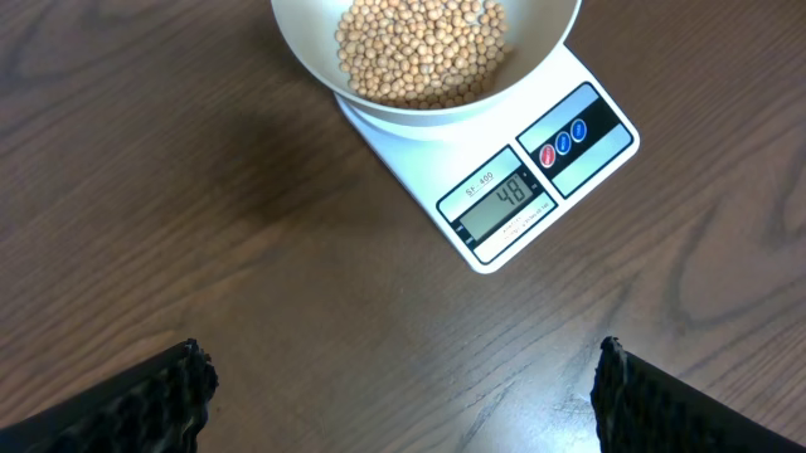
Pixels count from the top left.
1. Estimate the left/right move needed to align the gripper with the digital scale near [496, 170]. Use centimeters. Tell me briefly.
6.3cm to the right, roughly.
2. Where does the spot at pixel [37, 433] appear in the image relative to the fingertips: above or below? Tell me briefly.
In the image, the spot at pixel [37, 433] is below the fingertips.
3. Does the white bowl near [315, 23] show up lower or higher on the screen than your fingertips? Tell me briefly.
In the picture, the white bowl near [315, 23] appears higher than the fingertips.
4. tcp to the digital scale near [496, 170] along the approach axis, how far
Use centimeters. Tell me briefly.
Approx. 20.3cm.
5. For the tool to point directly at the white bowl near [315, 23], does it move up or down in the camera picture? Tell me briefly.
Go up to aim at the white bowl near [315, 23].
